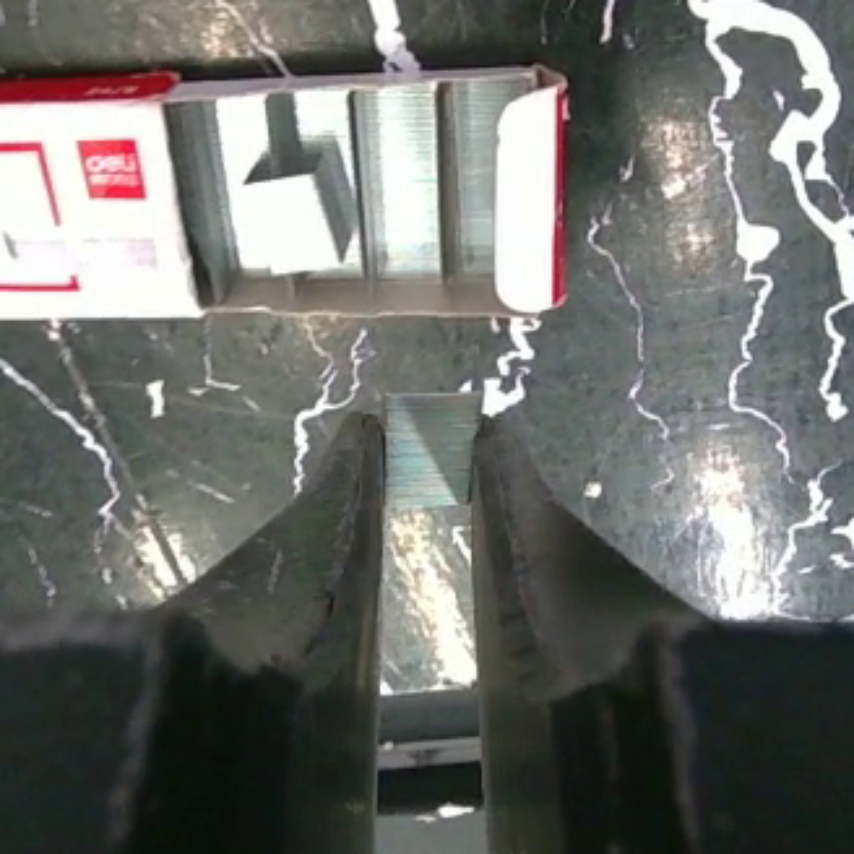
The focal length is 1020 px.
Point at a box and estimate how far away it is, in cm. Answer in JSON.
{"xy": [144, 196], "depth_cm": 16.1}
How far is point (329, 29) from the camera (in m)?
0.157
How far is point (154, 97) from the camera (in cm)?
15.5
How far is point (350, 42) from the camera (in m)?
0.158
